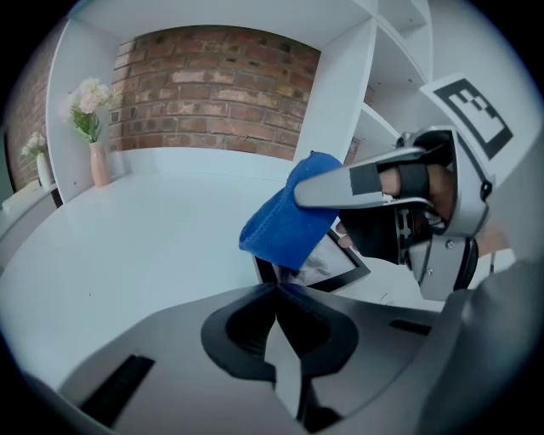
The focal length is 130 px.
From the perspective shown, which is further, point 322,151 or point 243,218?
point 322,151

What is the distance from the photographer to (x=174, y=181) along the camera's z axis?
294 mm

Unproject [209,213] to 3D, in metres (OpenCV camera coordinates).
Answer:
(-0.118, -0.009, 0.216)

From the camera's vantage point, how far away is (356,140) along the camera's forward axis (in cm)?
45.2

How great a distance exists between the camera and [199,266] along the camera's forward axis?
129 millimetres

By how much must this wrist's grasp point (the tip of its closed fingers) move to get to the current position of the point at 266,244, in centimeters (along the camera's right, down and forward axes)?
(-1.7, -2.9, 1.3)

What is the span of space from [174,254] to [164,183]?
26.0 centimetres

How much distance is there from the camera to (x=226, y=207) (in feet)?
0.801

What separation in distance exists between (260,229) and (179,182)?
1.050 feet

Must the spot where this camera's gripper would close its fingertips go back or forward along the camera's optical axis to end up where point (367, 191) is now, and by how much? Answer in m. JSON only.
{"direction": "back", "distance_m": 0.042}

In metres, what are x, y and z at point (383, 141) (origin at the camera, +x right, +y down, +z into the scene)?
(0.334, -0.240, 0.290)

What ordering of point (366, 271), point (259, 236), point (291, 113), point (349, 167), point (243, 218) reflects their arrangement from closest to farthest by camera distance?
point (349, 167) → point (259, 236) → point (366, 271) → point (243, 218) → point (291, 113)

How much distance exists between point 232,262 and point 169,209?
16.7cm

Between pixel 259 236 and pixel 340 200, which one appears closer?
pixel 340 200

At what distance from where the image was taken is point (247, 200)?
286mm

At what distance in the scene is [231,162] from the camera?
0.388 m

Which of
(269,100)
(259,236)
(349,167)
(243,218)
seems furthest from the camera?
(269,100)

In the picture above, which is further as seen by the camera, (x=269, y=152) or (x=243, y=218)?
(x=269, y=152)

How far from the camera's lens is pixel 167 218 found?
0.581 ft

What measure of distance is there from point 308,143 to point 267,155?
195mm

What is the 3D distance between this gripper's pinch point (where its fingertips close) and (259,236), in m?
0.045

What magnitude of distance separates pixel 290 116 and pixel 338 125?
10.79 inches

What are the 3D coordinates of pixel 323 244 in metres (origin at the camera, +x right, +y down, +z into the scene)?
(0.072, 0.038, 0.184)

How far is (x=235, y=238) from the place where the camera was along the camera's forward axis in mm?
180

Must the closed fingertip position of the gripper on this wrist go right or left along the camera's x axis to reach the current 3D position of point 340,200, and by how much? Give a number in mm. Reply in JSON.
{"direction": "right", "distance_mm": 37}

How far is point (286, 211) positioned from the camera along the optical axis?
0.411 ft

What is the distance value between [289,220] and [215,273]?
99mm
